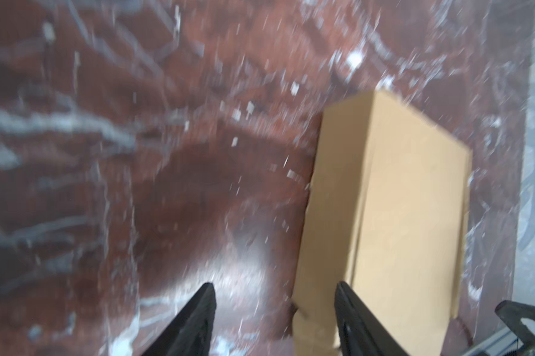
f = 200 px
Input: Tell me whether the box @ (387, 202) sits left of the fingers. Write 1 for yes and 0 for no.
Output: 0
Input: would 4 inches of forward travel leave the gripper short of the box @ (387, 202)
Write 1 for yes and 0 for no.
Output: 0
